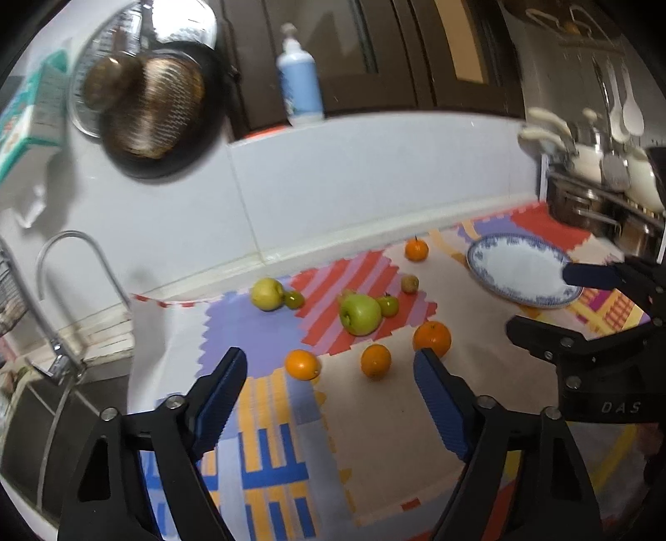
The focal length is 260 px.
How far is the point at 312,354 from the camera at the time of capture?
0.26 metres

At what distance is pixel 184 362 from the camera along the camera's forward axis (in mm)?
311

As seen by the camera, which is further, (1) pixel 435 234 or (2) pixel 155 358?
(1) pixel 435 234

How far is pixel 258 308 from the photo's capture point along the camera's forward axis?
36.6cm

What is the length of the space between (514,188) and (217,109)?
0.65 metres

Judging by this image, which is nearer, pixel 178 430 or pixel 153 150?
pixel 178 430

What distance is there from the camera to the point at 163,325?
0.36m

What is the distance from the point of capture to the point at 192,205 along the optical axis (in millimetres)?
350

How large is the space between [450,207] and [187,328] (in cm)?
54.1

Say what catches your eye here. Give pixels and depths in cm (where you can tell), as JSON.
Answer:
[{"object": "yellow-green apple", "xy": [267, 294], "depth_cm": 35.6}, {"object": "curved faucet", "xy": [71, 234]}, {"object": "large green apple", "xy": [360, 314], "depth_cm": 28.1}, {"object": "blue-rimmed white plate", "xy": [523, 271], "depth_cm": 33.2}, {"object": "dark pan", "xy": [158, 112], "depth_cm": 22.9}, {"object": "colourful patterned cloth", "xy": [387, 420], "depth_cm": 20.4}]

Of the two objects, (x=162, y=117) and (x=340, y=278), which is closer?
(x=162, y=117)

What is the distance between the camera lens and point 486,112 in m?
0.43

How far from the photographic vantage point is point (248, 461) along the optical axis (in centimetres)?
18.6

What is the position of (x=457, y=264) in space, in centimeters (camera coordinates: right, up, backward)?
(21.0, 3.0, -38.8)

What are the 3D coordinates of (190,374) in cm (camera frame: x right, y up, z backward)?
(-18.7, -12.3, -29.0)

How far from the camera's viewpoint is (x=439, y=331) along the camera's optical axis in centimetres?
24.1

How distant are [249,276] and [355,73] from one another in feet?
1.41

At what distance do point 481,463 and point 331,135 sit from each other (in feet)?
1.36
